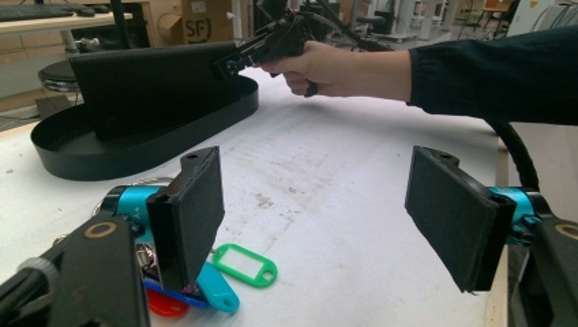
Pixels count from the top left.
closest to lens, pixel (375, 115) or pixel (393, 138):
pixel (393, 138)
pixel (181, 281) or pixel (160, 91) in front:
pixel (181, 281)
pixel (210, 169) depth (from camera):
9.5 centimetres
